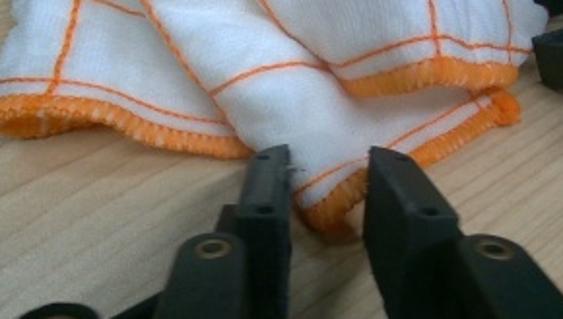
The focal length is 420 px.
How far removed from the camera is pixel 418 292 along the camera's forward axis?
0.072 meters

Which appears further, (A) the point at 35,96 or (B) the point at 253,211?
(A) the point at 35,96

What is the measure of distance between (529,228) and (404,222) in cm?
7.1

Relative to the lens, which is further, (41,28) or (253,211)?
(41,28)

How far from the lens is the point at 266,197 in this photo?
78 mm

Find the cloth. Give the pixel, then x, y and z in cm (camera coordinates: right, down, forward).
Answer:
[286, 24], at (0.1, -3.6, 11.3)

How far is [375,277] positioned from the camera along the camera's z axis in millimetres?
86

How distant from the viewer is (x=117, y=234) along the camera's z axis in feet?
0.342

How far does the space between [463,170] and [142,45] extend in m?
0.101

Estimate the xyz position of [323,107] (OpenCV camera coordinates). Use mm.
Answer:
(11, -14, 113)

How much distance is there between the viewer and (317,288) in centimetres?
10.3

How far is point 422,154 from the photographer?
0.125 meters

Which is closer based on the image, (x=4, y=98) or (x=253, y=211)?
(x=253, y=211)

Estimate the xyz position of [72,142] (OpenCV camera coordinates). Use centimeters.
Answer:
(-5.7, -0.4, 11.5)

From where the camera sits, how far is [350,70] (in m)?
0.110

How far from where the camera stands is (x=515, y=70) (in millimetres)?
134

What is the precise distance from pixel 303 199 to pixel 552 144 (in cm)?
9.0
